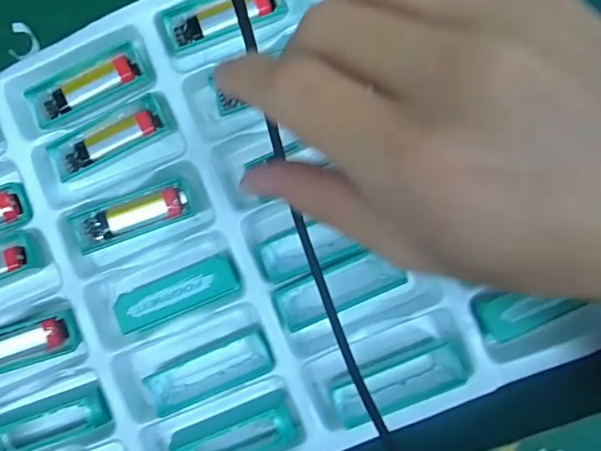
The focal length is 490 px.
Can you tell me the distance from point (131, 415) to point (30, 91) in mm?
223

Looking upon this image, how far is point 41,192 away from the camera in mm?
312

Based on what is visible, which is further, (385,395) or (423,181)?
(385,395)

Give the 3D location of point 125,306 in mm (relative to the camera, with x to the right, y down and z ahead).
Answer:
(-112, 52, 305)

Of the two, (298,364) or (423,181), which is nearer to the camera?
(423,181)

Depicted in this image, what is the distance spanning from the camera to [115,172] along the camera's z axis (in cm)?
31.9

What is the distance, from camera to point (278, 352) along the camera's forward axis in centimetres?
31.4

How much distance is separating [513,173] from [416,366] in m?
0.244

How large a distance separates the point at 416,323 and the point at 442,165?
238 mm

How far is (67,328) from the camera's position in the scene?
0.307 meters

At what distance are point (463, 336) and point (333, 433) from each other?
3.93 inches

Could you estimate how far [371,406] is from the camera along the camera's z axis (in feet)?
0.888

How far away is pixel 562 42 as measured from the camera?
4.82 inches

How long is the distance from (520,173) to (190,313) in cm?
24.0

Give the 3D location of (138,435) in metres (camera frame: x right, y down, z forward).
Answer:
(-0.104, 0.135, 0.308)

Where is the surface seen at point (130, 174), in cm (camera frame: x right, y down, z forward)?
(-11.5, -3.4, 32.0)

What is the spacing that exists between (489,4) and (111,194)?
26.1 centimetres

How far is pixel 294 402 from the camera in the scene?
0.312 metres

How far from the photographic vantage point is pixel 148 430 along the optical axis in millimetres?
322

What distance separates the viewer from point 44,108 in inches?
12.38

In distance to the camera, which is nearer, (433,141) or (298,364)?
(433,141)
